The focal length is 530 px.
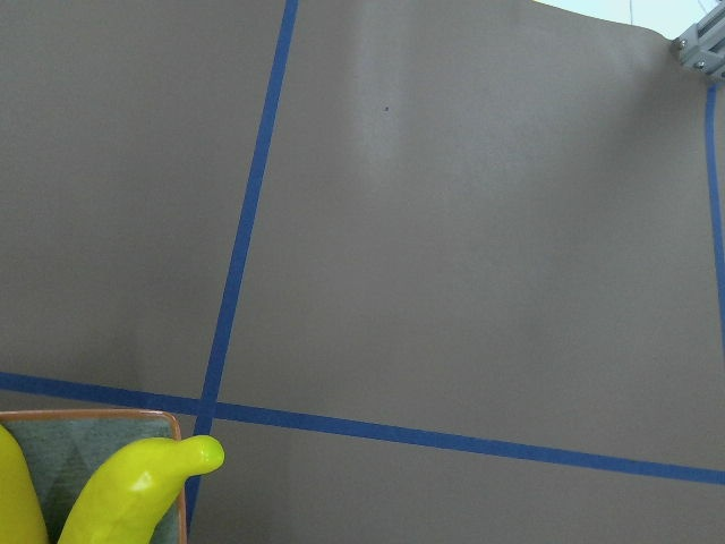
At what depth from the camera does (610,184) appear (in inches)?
17.59

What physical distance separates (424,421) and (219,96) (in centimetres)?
27.9

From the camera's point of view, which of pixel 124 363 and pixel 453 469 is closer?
pixel 124 363

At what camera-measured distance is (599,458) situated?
380mm

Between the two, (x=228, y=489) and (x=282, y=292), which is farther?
(x=282, y=292)

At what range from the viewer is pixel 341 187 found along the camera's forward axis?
1.295ft

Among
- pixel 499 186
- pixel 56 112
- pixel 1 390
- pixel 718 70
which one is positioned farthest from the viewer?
pixel 718 70

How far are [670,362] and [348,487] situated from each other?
0.889 feet

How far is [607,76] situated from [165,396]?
1.498 feet

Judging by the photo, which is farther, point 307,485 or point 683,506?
point 683,506

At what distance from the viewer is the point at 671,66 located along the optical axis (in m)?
0.499

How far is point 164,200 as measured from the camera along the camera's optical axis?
1.196 ft

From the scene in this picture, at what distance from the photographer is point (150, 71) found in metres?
0.388

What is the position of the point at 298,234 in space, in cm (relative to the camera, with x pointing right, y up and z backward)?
(-4.6, 2.9, -37.8)

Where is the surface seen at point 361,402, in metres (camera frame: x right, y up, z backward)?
(0.000, -0.087, -0.356)

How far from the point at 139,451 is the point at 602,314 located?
13.39 inches

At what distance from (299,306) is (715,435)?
335 mm

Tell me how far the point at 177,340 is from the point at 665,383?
14.32 inches

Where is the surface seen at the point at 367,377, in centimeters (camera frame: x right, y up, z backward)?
(0.3, -7.1, -36.1)

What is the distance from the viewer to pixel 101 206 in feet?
1.163

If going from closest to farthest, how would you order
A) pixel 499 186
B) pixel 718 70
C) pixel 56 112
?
pixel 56 112 → pixel 499 186 → pixel 718 70

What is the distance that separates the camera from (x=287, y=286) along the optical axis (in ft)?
1.201

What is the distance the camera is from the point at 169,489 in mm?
237
